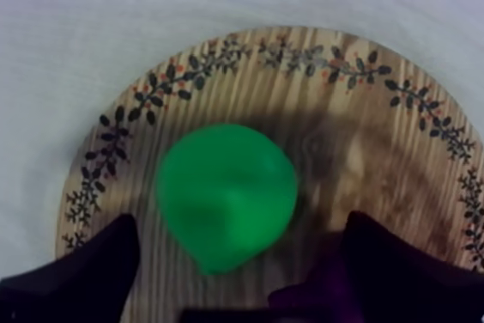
Question: Tell me the width of the pear in the real world.
Answer: 6.7cm

Question: How far away from the viewer does the pear sit?
Answer: 14.4cm

